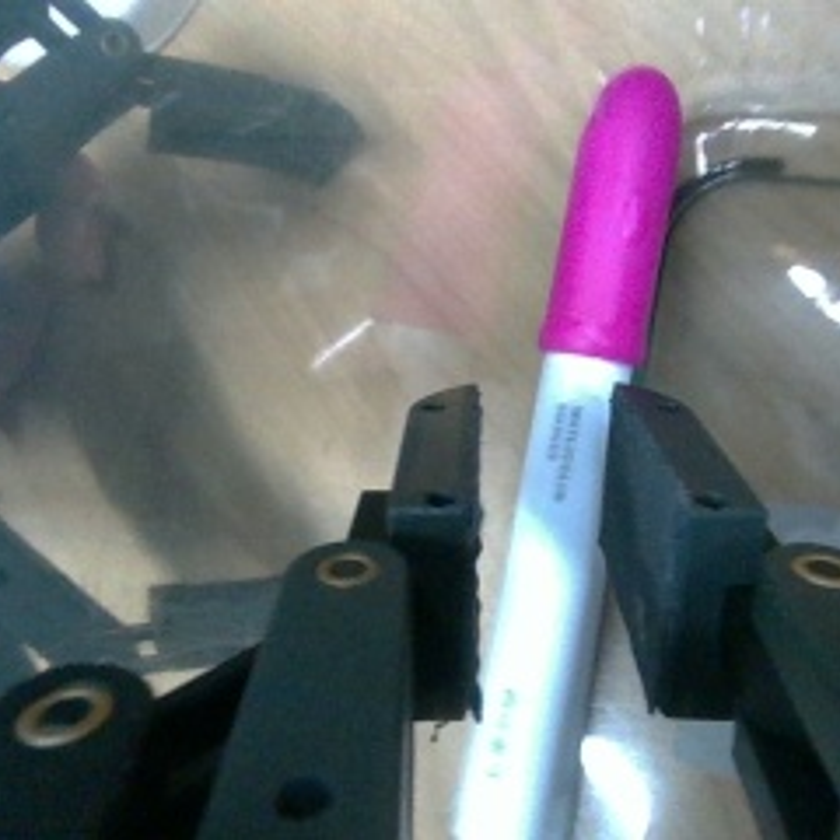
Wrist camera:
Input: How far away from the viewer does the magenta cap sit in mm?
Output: approximately 131 mm
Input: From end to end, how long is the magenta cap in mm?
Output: approximately 53 mm
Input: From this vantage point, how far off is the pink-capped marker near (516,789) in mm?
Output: approximately 124 mm
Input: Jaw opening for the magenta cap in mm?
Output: approximately 17 mm
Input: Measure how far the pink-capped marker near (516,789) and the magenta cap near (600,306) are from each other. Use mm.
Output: approximately 82 mm
